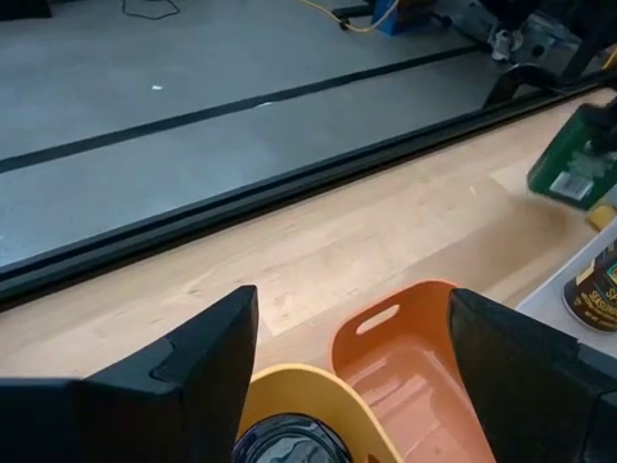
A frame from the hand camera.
Prompt: Is the small green spice jar near column 576, row 163 less than 25 inches out from the lens? (Y/N)
Response: Y

Prompt: camera to pixel column 0, row 183 distance pls
I need it in inches.
Response: approximately 56.9 inches

Prompt: Say whether pixel column 261, row 117 sits closer to the lens than pixel column 319, row 223 does. (Y/N)
Response: N

Prompt: Find the depth of pixel column 266, row 225. I need it in inches.
Response: approximately 13.5 inches

Prompt: How distant is pixel column 266, row 225 from the small green spice jar near column 576, row 163? I need it in inches.
Response: approximately 10.3 inches

Prompt: dist pixel column 125, row 308 to pixel column 165, row 26? I need it in inches.
Response: approximately 98.9 inches

Prompt: Could you estimate how far pixel column 125, row 308 is from the camera? I need it in inches.
Response: approximately 10.9 inches

Prompt: Is pixel column 379, row 286 out past 6 inches from the camera? (Y/N)
Response: Y

